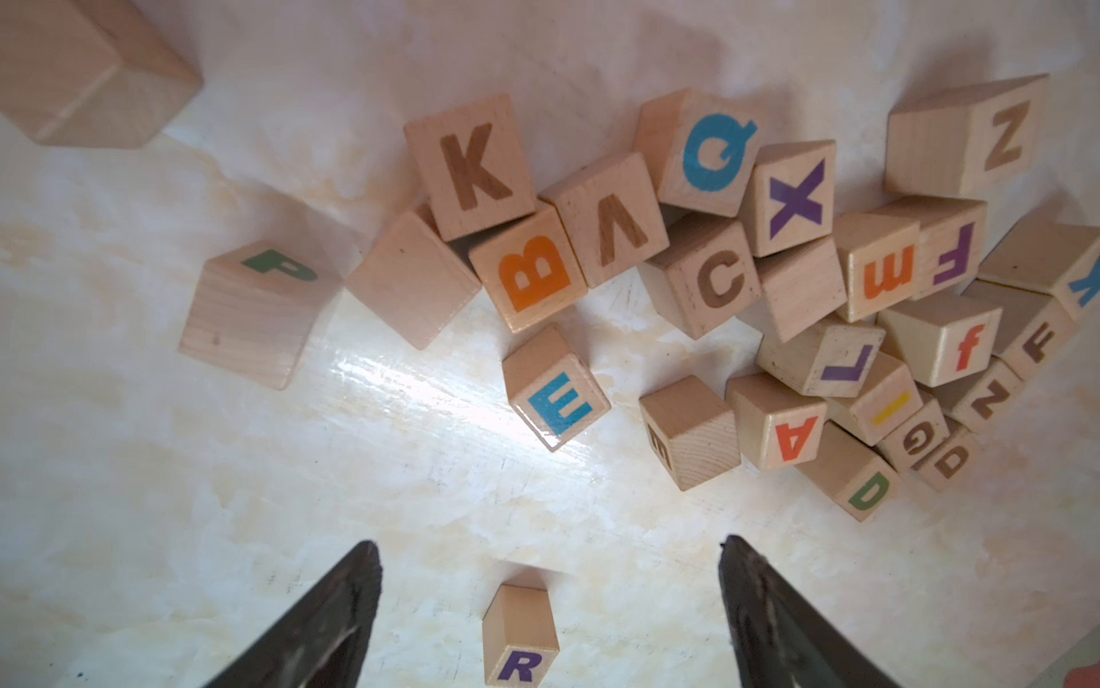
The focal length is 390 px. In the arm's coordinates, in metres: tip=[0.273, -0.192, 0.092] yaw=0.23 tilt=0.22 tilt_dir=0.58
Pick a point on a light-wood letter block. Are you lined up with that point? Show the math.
Light-wood letter block: at (685, 414)
Going straight down, the gripper lands at: (506, 390)
Offset right in the image ≈ 0.072 m
Offset up in the image ≈ -0.007 m
Image right, in the arm's axes = (cos(yaw), sin(yaw)) = (cos(0.23), sin(0.23)) = (0.974, 0.228)
Image up, in the arm's axes = (-sin(yaw), cos(yaw)) = (-0.228, 0.974)
Move = offset right · image right + offset up · image up = 0.072 · (0.974, 0.228) + (-0.007) · (-0.228, 0.974) = (0.072, 0.010) m
Target = tip + move = (0.273, -0.192) + (0.072, 0.010) = (0.345, -0.182) m
Length of the move = √(0.072² + 0.010²) = 0.073 m
Lined up (within 0.02 m)? 0.073 ≥ 0.02, so no
